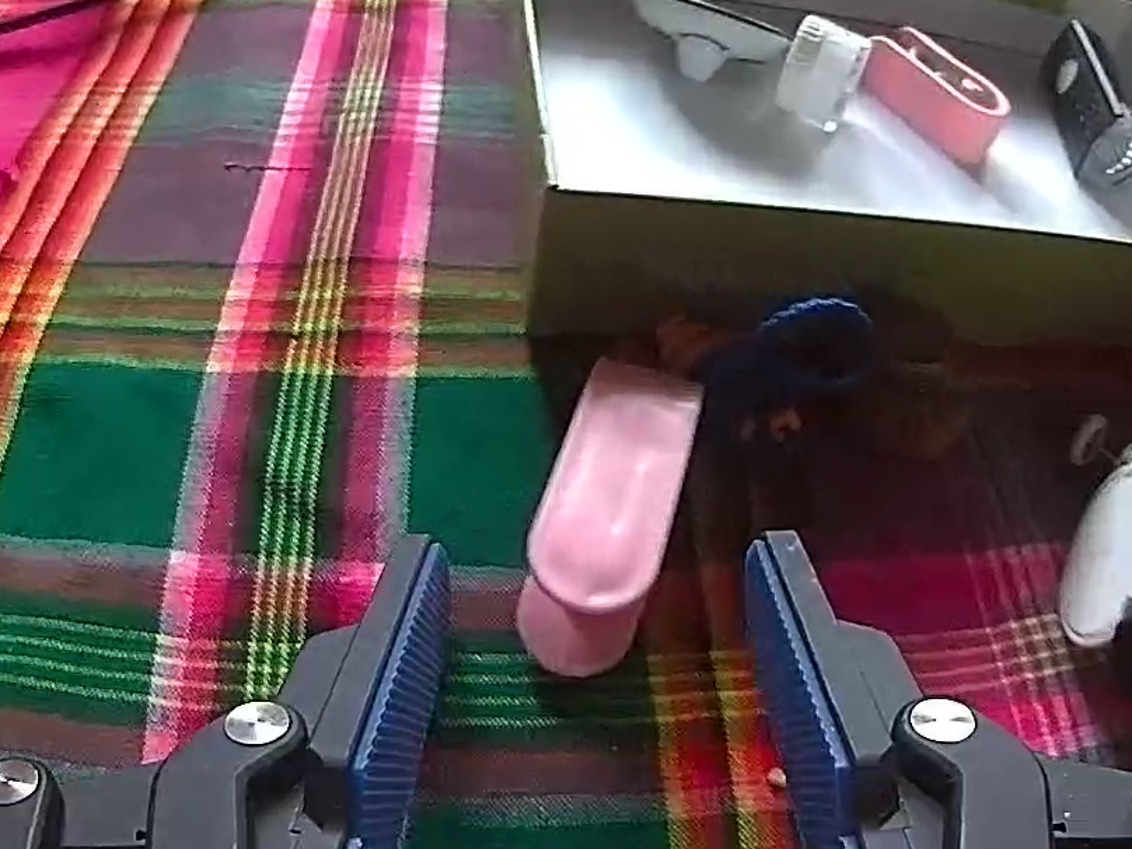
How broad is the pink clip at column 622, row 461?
Around 1.8 centimetres
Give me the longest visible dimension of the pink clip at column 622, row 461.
Around 4.8 centimetres
